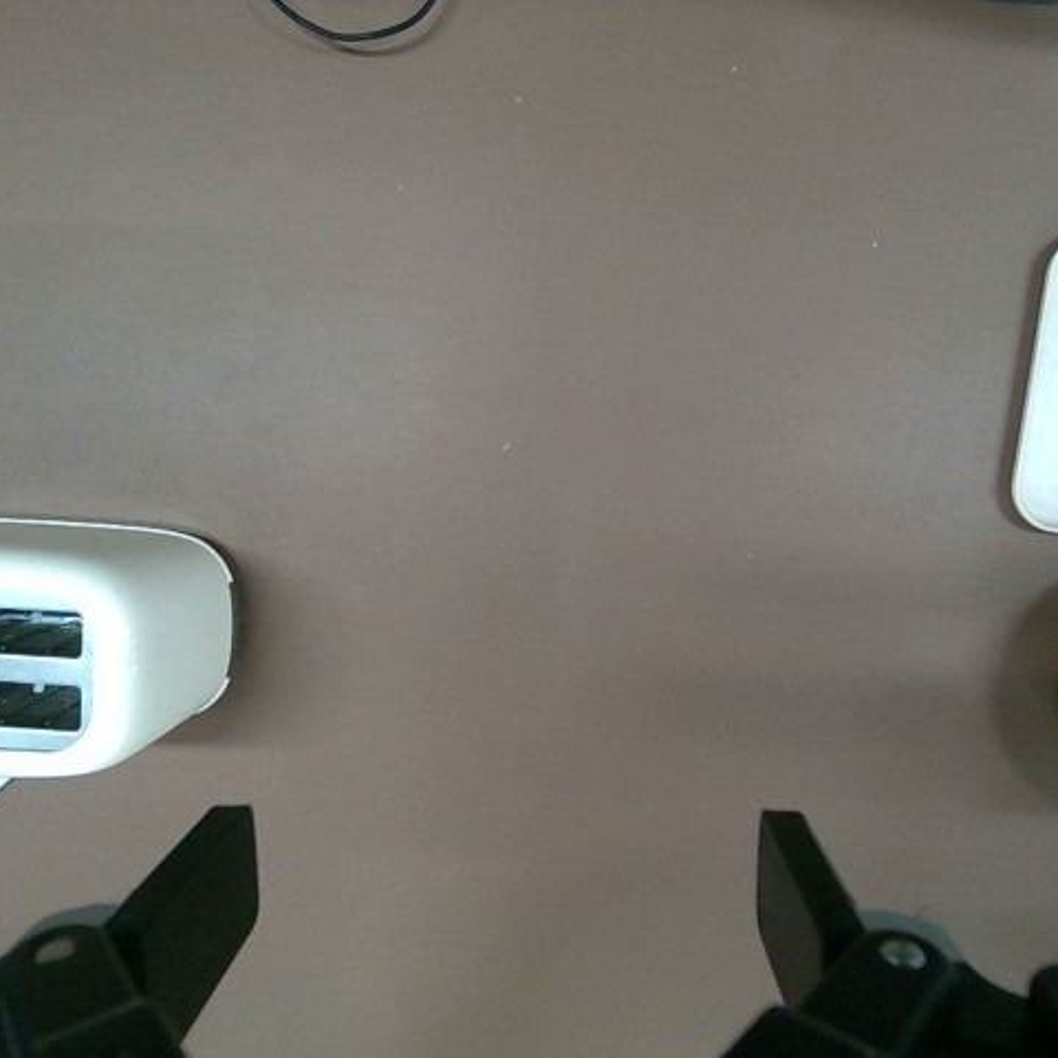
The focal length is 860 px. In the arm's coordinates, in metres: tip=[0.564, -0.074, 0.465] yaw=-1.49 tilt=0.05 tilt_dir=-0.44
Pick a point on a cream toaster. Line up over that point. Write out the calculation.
Cream toaster: at (14, 660)
Spot straight below the gripper: (531, 597)
Offset right in the picture ≈ -0.291 m
Offset up in the picture ≈ -0.014 m
Picture right, in the arm's axes = (cos(yaw), sin(yaw)) = (cos(-1.49), sin(-1.49)) = (0.081, -0.997)
Picture up, in the arm's axes = (-sin(yaw), cos(yaw)) = (0.997, 0.081)
Move = offset right × picture right + offset up × picture up = -0.291 × (0.081, -0.997) + (-0.014) × (0.997, 0.081) = (-0.038, 0.289) m
New position = tip + move = (0.564, -0.074) + (-0.038, 0.289) = (0.526, 0.215) m
Distance to move = √((-0.038)² + 0.289²) = 0.291 m
Lined up before moving (within 0.02 m)? 0.291 ≥ 0.02, so no
